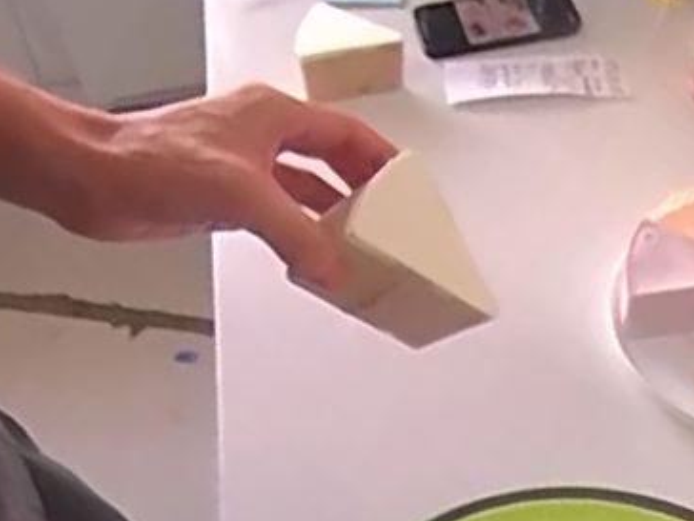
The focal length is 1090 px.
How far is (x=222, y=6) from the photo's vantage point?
3.655 ft

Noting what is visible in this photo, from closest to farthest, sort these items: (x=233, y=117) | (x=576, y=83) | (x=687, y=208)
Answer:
(x=233, y=117) → (x=687, y=208) → (x=576, y=83)

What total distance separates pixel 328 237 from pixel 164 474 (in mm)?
1360

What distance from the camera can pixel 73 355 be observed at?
1.828 meters

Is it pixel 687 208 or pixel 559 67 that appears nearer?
pixel 687 208

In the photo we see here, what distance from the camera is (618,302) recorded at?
75.2 centimetres

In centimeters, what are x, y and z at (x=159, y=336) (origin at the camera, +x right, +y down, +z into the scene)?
(-30.3, 12.6, 182.0)

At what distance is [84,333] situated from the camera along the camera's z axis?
1.836 m

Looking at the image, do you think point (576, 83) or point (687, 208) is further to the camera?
point (576, 83)

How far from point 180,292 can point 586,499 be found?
1323mm

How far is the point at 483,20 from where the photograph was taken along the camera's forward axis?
3.326 ft

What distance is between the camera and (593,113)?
0.939 meters

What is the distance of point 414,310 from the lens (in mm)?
521

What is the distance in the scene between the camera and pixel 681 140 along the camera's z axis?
0.932m

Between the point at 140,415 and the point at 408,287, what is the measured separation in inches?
53.47

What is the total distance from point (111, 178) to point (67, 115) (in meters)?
0.032

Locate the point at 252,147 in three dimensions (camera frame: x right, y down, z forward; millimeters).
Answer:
(-40, -49, 490)

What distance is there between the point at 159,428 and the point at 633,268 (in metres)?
1.179

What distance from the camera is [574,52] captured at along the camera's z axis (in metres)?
0.970

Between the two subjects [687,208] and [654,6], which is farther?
[654,6]

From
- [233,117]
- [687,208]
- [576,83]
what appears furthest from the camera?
[576,83]

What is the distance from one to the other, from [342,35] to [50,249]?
3.516ft

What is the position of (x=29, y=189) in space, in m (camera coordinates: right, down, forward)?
(-0.135, -0.030, 0.487)
